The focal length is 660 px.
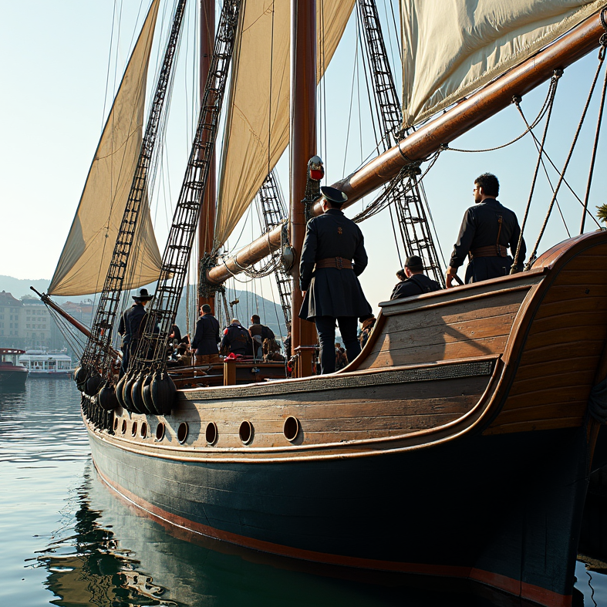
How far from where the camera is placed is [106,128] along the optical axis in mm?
20250

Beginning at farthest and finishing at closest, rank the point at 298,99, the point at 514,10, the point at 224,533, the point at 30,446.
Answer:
the point at 30,446 > the point at 298,99 > the point at 224,533 > the point at 514,10

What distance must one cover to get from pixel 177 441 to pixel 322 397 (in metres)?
2.84

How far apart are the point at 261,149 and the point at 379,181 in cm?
614

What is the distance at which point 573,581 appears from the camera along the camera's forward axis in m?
4.69

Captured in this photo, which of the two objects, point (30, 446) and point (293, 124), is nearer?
point (293, 124)

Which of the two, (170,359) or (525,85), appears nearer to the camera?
(525,85)

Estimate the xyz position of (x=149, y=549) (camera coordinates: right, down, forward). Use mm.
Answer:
(-1724, 2751, 7468)

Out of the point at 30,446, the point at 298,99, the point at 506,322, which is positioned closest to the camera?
the point at 506,322

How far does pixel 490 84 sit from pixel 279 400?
334 cm

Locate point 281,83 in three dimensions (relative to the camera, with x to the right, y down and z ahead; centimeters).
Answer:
(-44, -448, 1333)

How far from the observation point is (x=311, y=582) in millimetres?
5805

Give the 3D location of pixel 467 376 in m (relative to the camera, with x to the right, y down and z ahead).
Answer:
(1.12, 0.50, 4.48)

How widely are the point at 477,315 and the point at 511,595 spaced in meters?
2.31

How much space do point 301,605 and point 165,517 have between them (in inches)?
133

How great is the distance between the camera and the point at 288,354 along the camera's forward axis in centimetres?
896

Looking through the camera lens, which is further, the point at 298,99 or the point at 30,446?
the point at 30,446

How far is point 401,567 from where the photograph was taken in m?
5.58

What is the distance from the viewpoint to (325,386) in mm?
5408

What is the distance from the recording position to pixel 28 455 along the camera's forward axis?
52.7ft

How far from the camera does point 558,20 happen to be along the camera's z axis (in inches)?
195

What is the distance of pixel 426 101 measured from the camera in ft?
20.8

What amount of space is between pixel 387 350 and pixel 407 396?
0.46 metres
